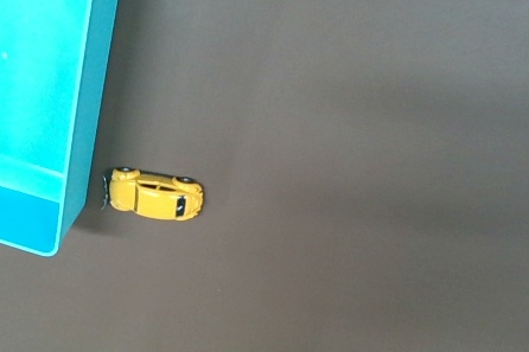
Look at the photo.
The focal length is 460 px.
<question>is the car located at (x=157, y=192) thinner than 63 millimetres across
(yes/no)</question>
<answer>Yes.</answer>
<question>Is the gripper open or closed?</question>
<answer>The gripper can't be seen in this photo, so there's no way to tell.</answer>
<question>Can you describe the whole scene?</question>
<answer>A yellow toy car rests on a plain grey-brown surface. Just to its left, part of a bright blue plastic container reaches in from the upper left edge. The rest of the surface is empty, with some soft shadows across it.</answer>
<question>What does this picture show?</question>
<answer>A small yellow toy car lies on a plain dark surface next to a bright blue plastic container.</answer>
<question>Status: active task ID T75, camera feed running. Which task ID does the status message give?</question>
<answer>The task ID is T75.</answer>
